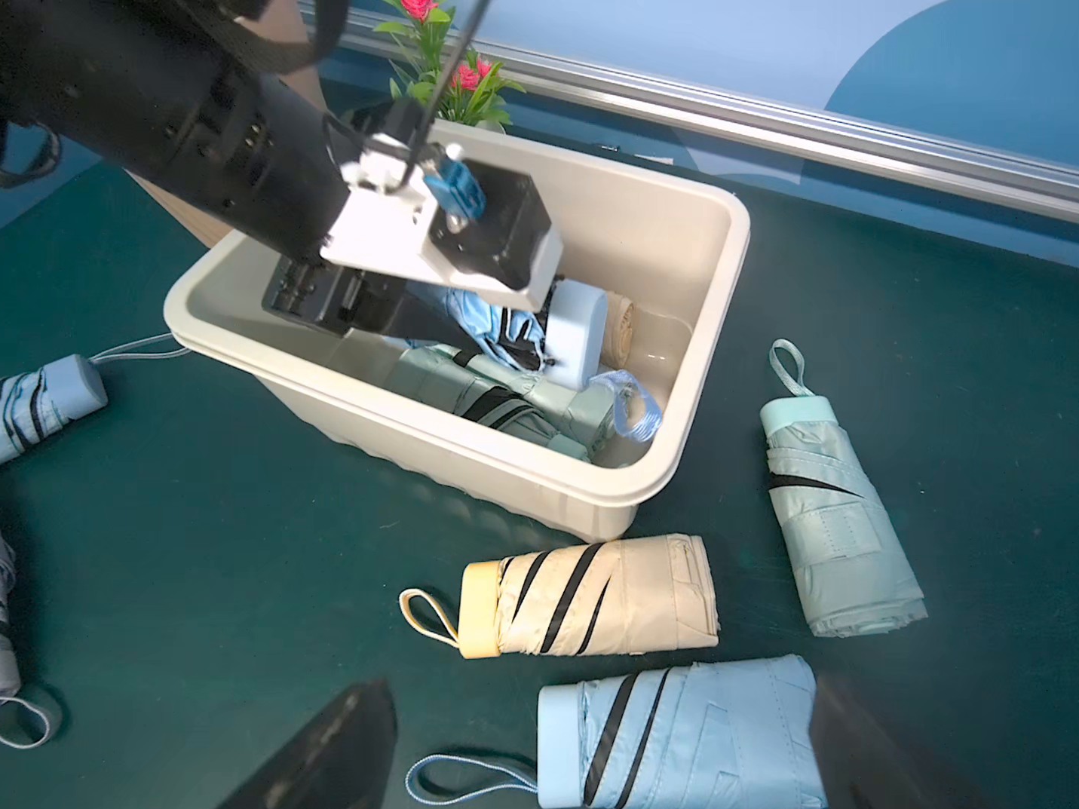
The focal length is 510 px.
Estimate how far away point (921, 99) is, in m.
0.439
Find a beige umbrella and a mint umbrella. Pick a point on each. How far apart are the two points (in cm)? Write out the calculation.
Beige umbrella: at (599, 596), depth ≈ 31.2 cm
Mint umbrella: at (500, 399), depth ≈ 36.0 cm
Difference in the image plane ≈ 13.6 cm
Depth difference = 36.0 - 31.2 = 4.8 cm
Distance = sqrt(difference in the image plane^2 + depth difference^2) = sqrt(13.6^2 + 4.8^2) = 14.4 cm
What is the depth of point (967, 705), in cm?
31.5
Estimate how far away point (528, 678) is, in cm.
32.2
